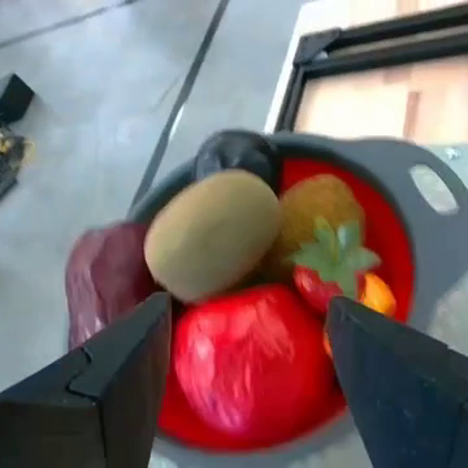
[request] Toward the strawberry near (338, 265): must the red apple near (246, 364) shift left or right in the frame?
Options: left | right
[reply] right
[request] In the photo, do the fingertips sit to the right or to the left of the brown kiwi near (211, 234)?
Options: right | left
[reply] right
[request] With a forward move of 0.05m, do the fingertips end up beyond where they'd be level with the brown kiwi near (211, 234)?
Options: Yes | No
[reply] No
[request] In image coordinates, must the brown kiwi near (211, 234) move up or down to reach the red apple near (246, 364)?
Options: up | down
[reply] down
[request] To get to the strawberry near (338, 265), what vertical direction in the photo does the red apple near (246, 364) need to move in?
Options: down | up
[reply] up
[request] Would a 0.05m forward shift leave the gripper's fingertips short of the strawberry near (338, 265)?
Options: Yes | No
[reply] Yes
